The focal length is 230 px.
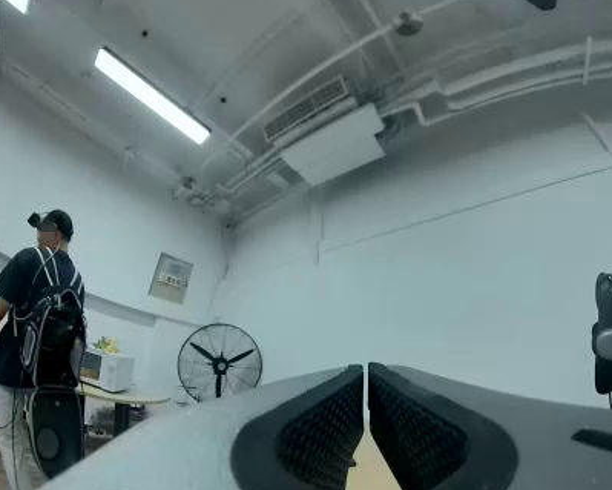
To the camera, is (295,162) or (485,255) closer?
(485,255)

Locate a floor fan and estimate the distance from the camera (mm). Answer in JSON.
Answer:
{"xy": [218, 366], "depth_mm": 1922}

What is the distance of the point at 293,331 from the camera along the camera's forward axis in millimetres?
2001

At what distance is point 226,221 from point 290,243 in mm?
1453

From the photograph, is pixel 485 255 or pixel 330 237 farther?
pixel 330 237

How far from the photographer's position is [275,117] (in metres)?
1.888

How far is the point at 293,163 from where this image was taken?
84.02 inches

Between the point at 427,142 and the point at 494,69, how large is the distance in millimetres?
907

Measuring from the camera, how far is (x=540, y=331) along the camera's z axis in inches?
31.27

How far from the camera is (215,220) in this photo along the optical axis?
345.2 cm

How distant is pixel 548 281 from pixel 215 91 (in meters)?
3.068

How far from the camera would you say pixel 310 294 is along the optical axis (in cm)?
204.3

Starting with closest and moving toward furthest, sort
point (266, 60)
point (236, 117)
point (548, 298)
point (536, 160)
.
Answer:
1. point (548, 298)
2. point (536, 160)
3. point (266, 60)
4. point (236, 117)

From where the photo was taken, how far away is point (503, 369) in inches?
33.80

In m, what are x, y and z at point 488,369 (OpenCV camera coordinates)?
(0.963, 0.691, 0.915)

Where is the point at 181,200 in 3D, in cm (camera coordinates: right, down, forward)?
(-173.5, -61.1, 312.4)

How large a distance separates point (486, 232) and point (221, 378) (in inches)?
97.70

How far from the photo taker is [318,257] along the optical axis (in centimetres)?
216.5
